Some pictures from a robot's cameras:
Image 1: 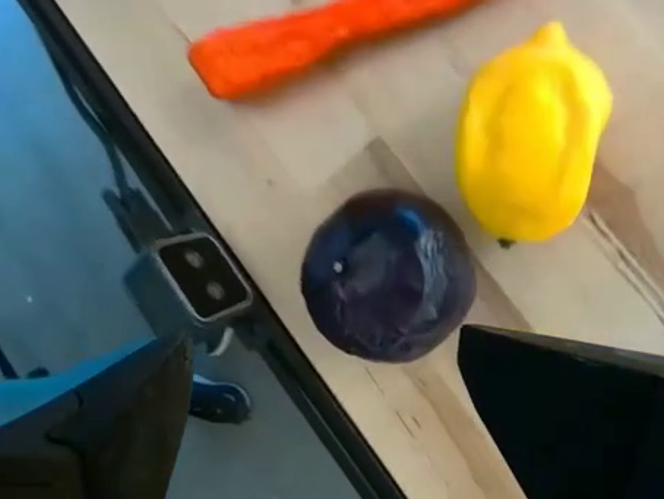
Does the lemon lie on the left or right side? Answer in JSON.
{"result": "right"}
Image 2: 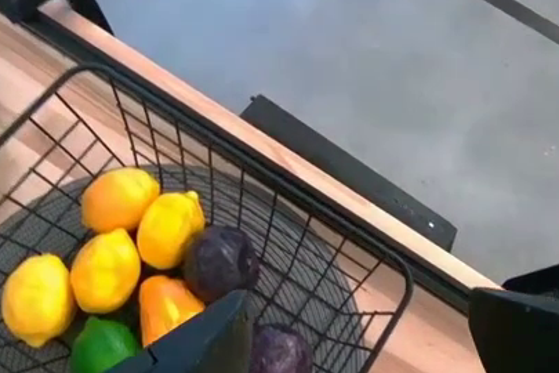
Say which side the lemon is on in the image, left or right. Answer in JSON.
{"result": "left"}
